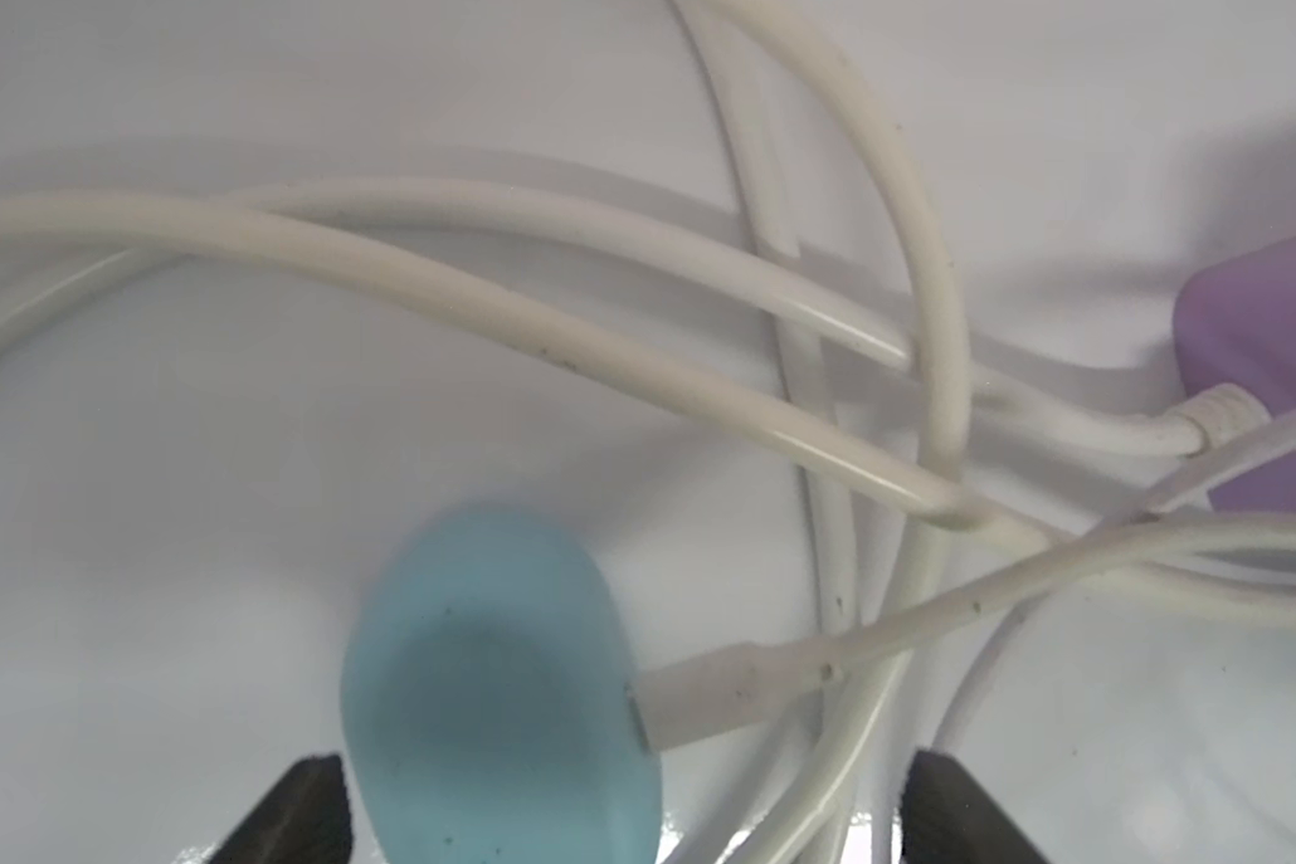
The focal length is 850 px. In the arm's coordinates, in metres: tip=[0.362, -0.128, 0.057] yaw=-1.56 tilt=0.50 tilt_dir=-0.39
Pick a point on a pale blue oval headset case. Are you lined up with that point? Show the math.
Pale blue oval headset case: at (506, 743)
Going straight down, the gripper lands at: (601, 732)
Gap right in the picture ≈ -0.013 m
Gap up in the picture ≈ 0.000 m
Picture right, in the arm's axes = (cos(yaw), sin(yaw)) = (cos(-1.56), sin(-1.56)) = (0.011, -1.000)
Picture up, in the arm's axes = (-sin(yaw), cos(yaw)) = (1.000, 0.011)
Move = gap right × picture right + gap up × picture up = -0.013 × (0.011, -1.000) + 0.000 × (1.000, 0.011) = (0.000, 0.013) m
New position = tip + move = (0.362, -0.128) + (0.000, 0.013) = (0.362, -0.115) m
Distance to move = √(0.000² + 0.013²) = 0.013 m
Lined up (within 0.02 m)? 0.013 < 0.02, so yes
